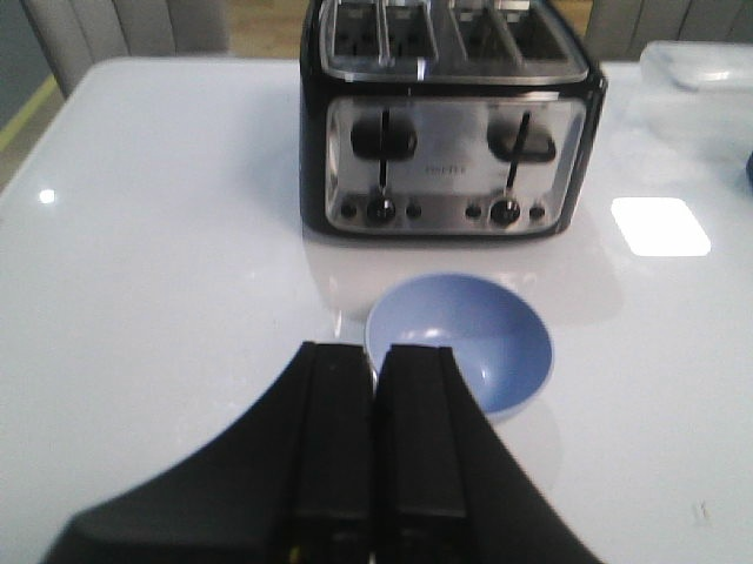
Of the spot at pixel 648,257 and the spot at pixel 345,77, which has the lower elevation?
Of the spot at pixel 648,257 and the spot at pixel 345,77, the spot at pixel 648,257 is lower.
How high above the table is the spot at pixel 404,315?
Relative to the table, the height of the spot at pixel 404,315 is 1.2 inches.
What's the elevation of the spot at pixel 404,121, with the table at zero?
Measured up from the table, the spot at pixel 404,121 is at 5.3 inches.
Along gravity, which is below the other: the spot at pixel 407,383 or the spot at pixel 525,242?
The one that's lower is the spot at pixel 525,242.
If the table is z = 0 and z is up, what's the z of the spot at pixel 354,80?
The spot at pixel 354,80 is 6.6 inches above the table.
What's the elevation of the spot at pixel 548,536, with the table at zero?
Relative to the table, the height of the spot at pixel 548,536 is 12.2 inches.
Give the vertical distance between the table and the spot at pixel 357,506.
Measured up from the table, the spot at pixel 357,506 is at 12.1 inches.
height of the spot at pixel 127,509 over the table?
The spot at pixel 127,509 is 12.4 inches above the table.
